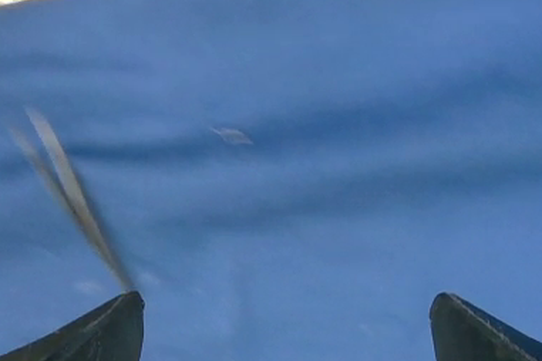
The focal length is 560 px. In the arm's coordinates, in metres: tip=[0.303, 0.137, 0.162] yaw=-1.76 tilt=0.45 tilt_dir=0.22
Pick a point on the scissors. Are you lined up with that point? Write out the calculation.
Scissors: pixel (57, 172)
Where the gripper would land: (340, 154)
Error right in the picture ≈ -0.156 m
Error up in the picture ≈ -0.023 m
Picture right, in the arm's axes = (cos(yaw), sin(yaw)) = (cos(-1.76), sin(-1.76)) = (-0.188, -0.982)
Picture up, in the arm's axes = (-sin(yaw), cos(yaw)) = (0.982, -0.188)
Move = error right · picture right + error up · picture up = -0.156 · (-0.188, -0.982) + (-0.023) · (0.982, -0.188) = (0.007, 0.158) m
New position = tip + move = (0.303, 0.137) + (0.007, 0.158) = (0.310, 0.295) m
Length of the move = √(0.007² + 0.158²) = 0.158 m
Lined up (within 0.02 m)? 0.158 ≥ 0.02, so no
